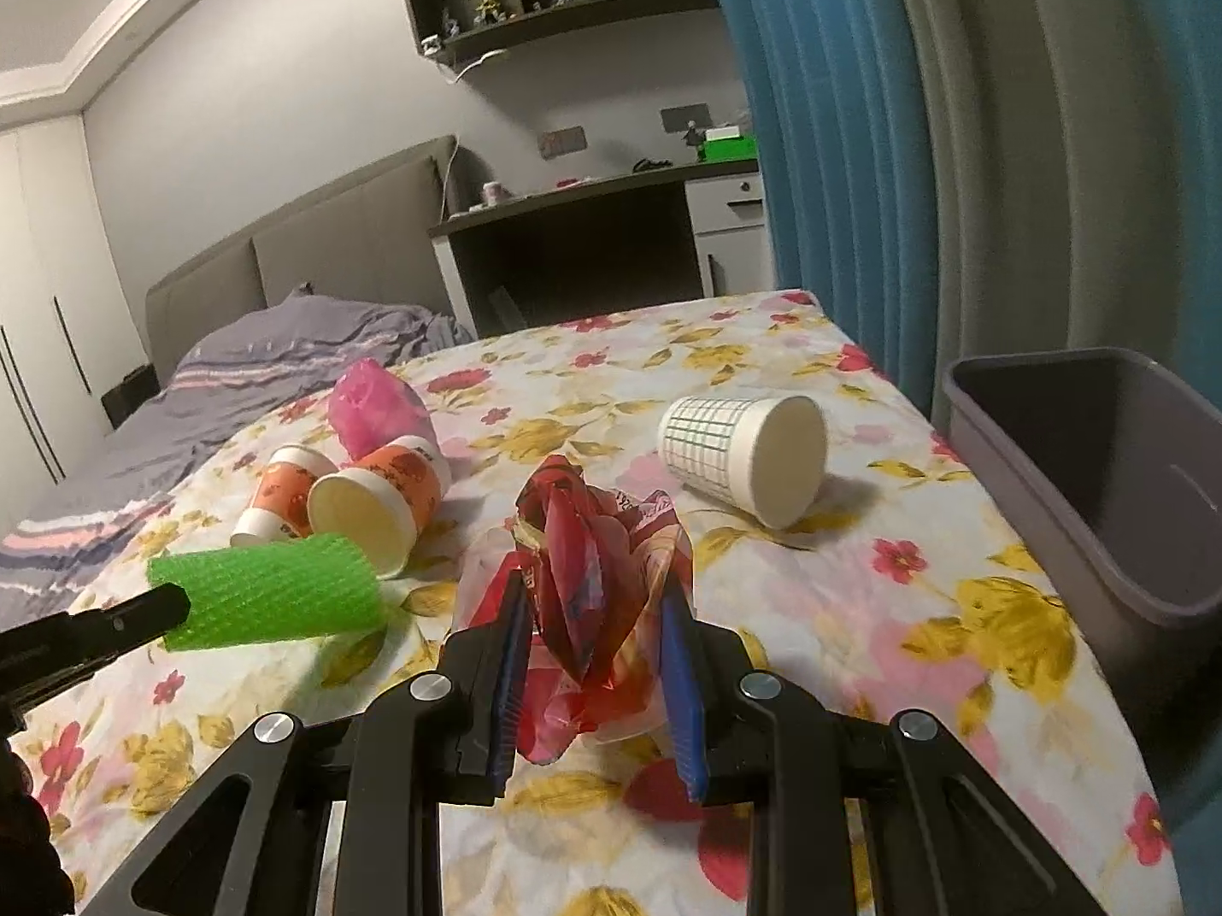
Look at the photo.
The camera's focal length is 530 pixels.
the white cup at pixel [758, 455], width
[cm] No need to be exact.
5 centimeters
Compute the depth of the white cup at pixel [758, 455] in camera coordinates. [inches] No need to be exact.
9 inches
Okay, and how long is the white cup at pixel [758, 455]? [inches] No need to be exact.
4 inches
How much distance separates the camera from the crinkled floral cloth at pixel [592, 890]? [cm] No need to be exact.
13 centimeters
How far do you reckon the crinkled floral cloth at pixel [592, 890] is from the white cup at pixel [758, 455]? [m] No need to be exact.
0.19 meters
